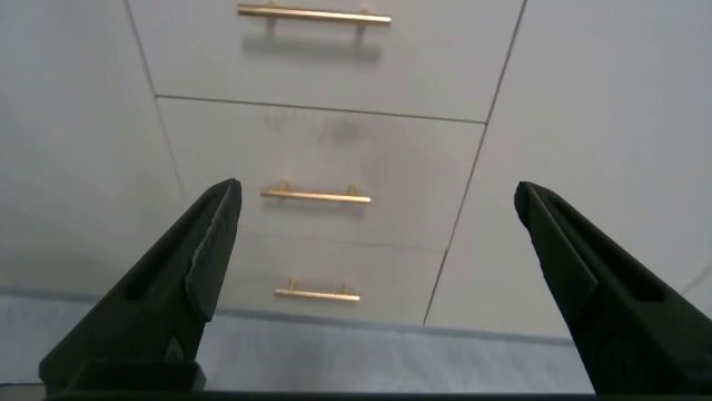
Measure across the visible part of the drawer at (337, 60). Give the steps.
Real size ≈ 38.6 cm
Endpoints: (147, 60), (503, 60)
Size in pixels = 503 − 147 = 356 px
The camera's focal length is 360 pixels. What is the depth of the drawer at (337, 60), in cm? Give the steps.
Depth = focal length × real size / size in pixels = 360 × 38.6 / 356 = 39.0 cm
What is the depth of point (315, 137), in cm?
45.7
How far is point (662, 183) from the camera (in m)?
0.485
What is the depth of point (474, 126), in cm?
44.1
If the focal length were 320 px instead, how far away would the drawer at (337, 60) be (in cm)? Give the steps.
Depth = focal length × real size / size in pixels = 320 × 38.6 / 356 = 34.7 cm
